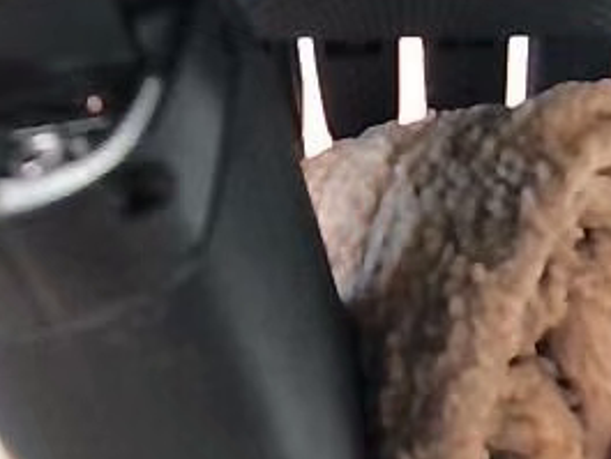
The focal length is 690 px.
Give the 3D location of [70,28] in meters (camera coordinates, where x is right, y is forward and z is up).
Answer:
(-0.016, 0.053, 0.014)

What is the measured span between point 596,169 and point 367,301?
3.1 centimetres

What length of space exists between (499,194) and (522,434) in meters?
0.027

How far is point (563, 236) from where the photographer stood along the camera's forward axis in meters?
0.076

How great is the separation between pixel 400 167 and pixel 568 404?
0.036 meters

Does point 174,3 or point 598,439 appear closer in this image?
point 174,3

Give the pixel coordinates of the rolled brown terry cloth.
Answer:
(529, 328)

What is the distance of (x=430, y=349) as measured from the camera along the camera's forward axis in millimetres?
73

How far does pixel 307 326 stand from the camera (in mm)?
66

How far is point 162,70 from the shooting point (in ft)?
0.173

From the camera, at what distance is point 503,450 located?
77 millimetres

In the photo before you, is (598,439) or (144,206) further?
(598,439)

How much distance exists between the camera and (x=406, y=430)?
7.3cm

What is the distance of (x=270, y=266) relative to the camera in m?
0.060

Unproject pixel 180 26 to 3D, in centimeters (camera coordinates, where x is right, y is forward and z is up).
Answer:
(-0.9, 5.5, 1.6)

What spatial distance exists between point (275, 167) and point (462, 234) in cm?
2.5

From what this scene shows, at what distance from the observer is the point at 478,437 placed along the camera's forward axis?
0.071 metres
